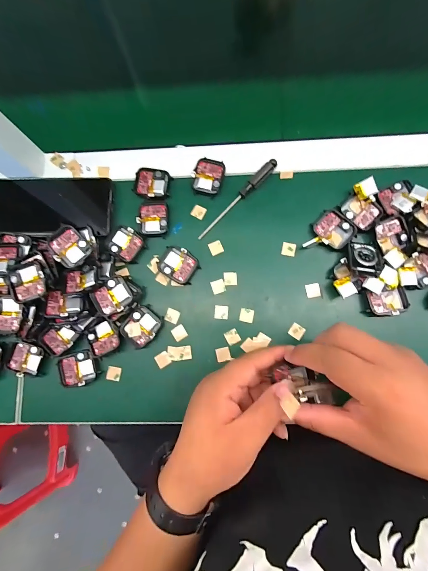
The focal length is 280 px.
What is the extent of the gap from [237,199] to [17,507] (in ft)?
3.286

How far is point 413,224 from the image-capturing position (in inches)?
12.33

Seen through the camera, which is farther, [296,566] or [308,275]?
[308,275]

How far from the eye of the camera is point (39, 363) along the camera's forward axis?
0.328 m

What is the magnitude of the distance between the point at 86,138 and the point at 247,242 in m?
0.519

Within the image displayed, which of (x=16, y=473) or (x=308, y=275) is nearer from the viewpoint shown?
(x=308, y=275)

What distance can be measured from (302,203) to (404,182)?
0.121m

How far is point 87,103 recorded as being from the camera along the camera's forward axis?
2.018 feet

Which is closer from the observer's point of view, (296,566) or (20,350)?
(296,566)

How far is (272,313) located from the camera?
0.327m

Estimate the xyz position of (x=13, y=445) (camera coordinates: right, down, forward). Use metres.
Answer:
(-0.727, 0.581, 1.006)

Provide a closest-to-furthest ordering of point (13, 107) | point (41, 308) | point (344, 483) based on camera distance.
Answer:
1. point (344, 483)
2. point (41, 308)
3. point (13, 107)

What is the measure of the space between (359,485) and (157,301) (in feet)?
0.870

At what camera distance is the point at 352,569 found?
18.4 cm

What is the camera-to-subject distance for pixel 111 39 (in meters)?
0.616

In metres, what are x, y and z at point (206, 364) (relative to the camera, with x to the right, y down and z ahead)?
(-0.009, 0.092, 0.322)

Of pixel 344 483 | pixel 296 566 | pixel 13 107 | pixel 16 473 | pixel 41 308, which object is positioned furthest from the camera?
pixel 16 473

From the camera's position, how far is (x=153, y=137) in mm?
740

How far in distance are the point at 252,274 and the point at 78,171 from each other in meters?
0.265

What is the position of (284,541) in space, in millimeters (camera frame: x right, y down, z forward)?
(54, 196, 212)

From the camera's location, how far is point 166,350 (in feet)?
1.072

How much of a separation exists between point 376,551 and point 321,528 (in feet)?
0.124

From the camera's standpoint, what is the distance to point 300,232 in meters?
0.337
